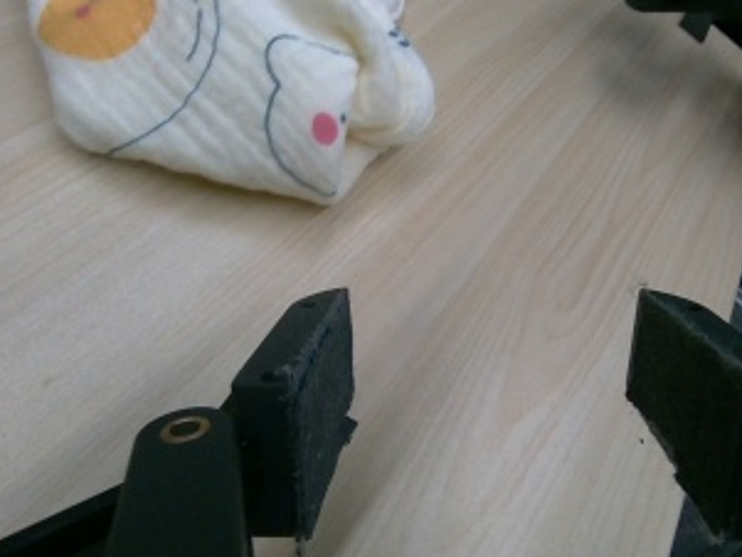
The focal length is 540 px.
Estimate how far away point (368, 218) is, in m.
0.184
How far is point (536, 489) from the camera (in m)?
0.165
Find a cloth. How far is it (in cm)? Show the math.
Location: (260, 94)
Edge pixels: (55, 102), (432, 102)
Apparent span = 432 - 55 = 377 px
Real span ~ 10.8 cm
Distance = focal length * real span / apparent span = 540 * 10.8 / 377 = 15.5 cm
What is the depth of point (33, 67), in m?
0.158
